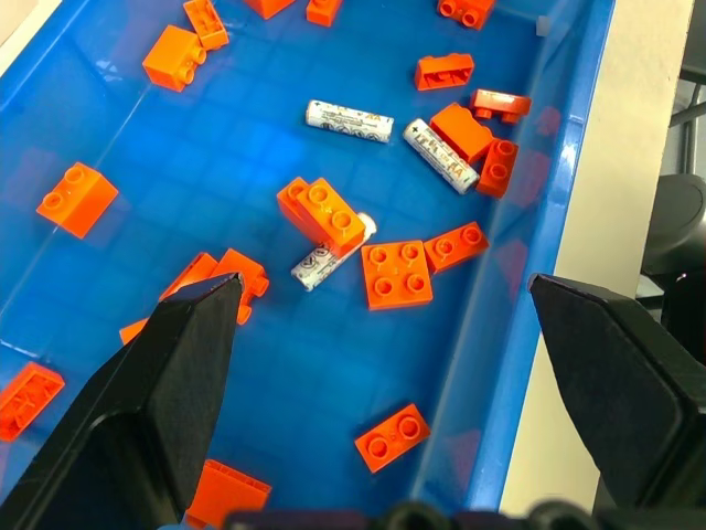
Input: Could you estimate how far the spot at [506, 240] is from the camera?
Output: 19.5cm
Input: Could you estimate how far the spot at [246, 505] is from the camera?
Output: 17.3cm
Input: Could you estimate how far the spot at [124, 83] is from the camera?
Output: 22.5cm
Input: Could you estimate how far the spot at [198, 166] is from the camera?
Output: 22.9cm
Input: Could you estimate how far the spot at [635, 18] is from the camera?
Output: 27.9cm
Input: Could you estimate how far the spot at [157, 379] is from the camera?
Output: 6.2cm
